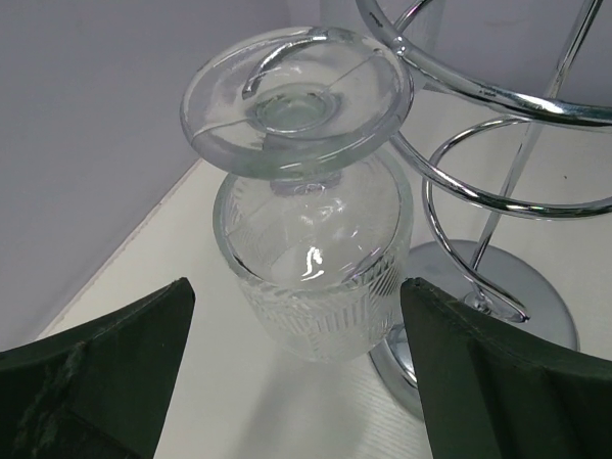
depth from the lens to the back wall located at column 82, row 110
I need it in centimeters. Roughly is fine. 31 cm
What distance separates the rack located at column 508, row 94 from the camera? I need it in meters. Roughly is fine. 0.09 m
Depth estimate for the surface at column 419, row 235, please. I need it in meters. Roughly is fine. 0.35 m
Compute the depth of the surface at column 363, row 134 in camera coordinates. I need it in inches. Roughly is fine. 4 in
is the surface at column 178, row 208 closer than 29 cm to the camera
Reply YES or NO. NO
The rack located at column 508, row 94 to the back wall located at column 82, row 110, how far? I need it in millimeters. 314 mm
